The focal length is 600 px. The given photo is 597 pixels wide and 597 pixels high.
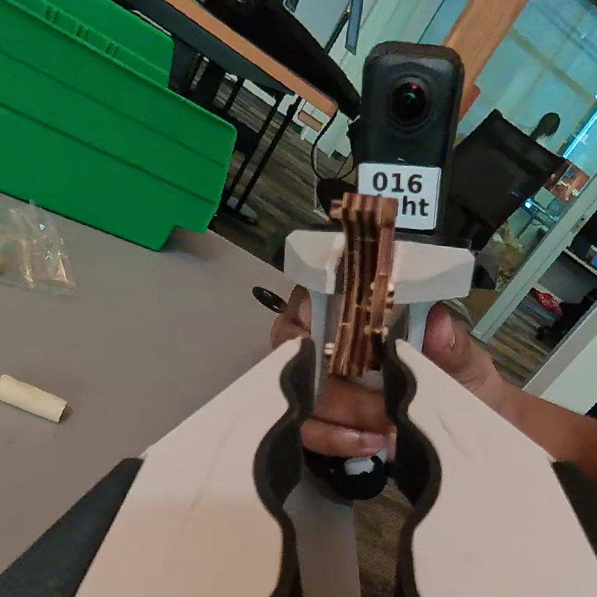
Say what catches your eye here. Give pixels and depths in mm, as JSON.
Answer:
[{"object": "white cylinder", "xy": [28, 398], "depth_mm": 239}]

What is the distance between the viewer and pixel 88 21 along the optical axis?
1.757 feet

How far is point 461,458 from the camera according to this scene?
89 millimetres

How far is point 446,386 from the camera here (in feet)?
0.36

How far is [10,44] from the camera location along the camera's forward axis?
34.7cm

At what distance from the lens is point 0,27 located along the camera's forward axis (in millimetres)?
341

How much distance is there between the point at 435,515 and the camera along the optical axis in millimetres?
78

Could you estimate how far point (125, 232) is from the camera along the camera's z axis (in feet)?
1.39
